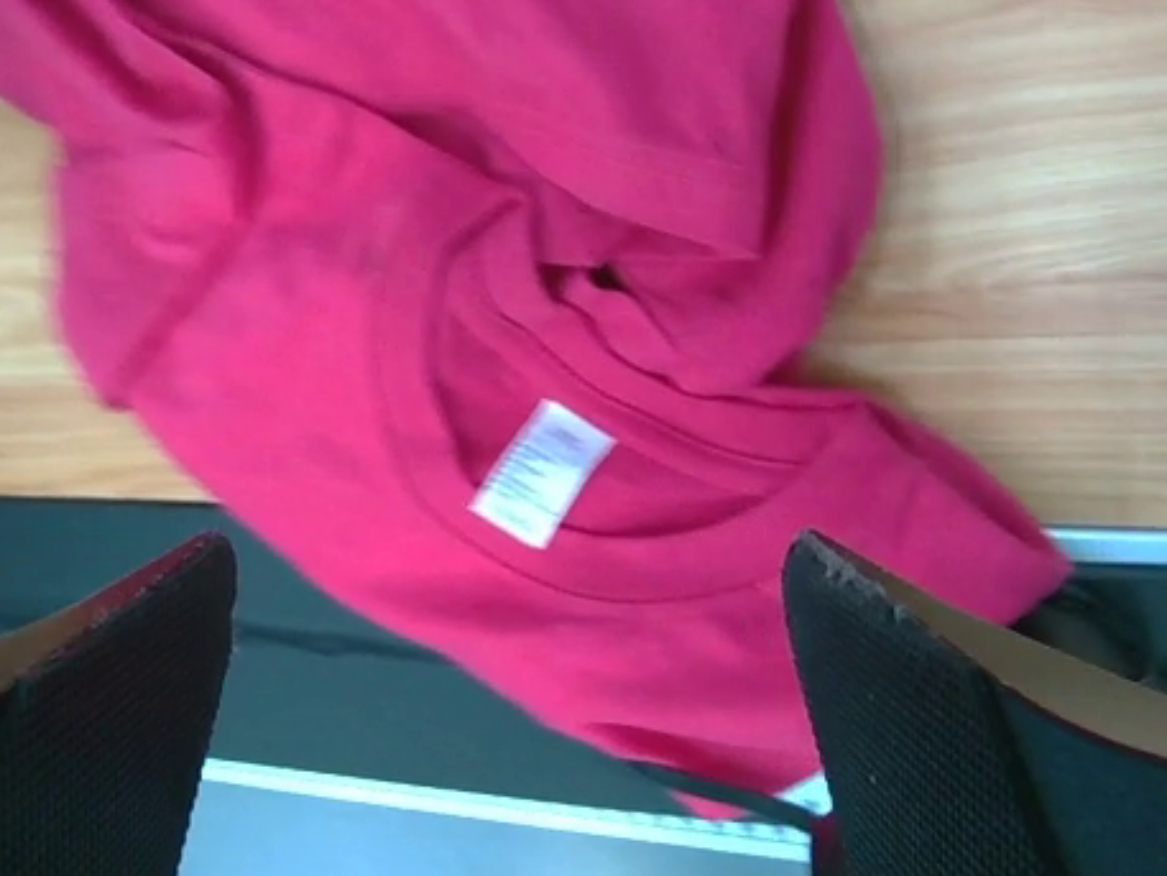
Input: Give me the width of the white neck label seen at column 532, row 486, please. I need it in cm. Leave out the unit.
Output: 3
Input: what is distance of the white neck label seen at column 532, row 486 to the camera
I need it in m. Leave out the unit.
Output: 0.31
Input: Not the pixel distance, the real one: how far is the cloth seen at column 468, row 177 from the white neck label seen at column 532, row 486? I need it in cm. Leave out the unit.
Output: 10
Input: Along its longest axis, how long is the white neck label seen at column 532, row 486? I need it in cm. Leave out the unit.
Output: 4
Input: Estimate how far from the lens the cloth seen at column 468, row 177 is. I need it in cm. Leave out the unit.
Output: 29
